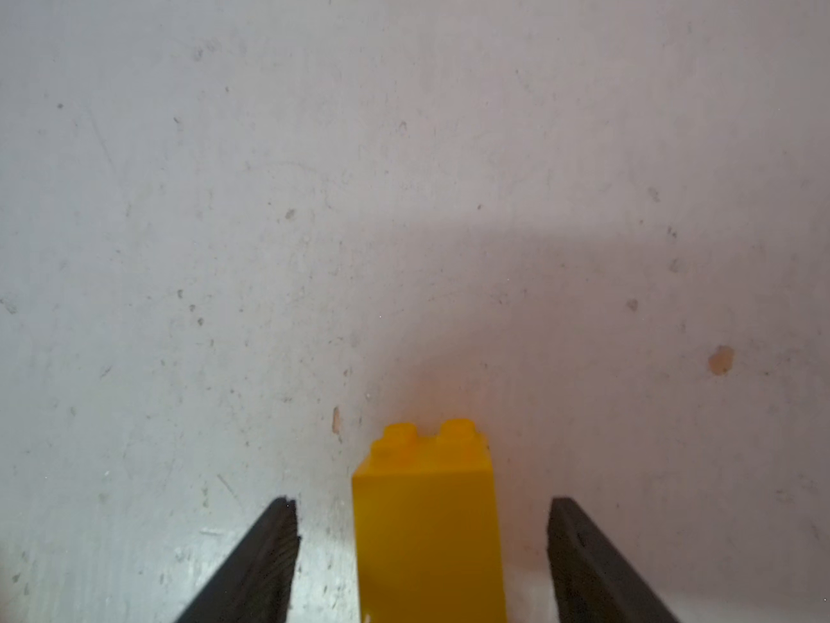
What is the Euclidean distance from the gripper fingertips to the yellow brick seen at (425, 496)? 0.007 m
